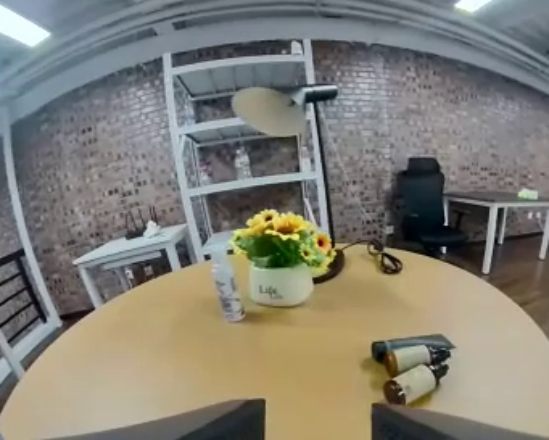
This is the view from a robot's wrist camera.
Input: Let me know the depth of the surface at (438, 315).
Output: 317 millimeters
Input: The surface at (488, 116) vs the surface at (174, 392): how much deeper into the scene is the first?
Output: 2095 millimeters
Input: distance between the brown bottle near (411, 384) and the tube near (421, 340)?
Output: 83 millimeters
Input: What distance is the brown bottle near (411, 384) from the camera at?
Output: 175 millimeters
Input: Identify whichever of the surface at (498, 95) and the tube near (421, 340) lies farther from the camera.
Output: The surface at (498, 95)
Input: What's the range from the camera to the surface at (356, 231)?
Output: 2487 millimeters
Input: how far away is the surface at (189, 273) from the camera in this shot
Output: 776 millimeters
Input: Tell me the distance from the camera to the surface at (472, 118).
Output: 2363 millimeters
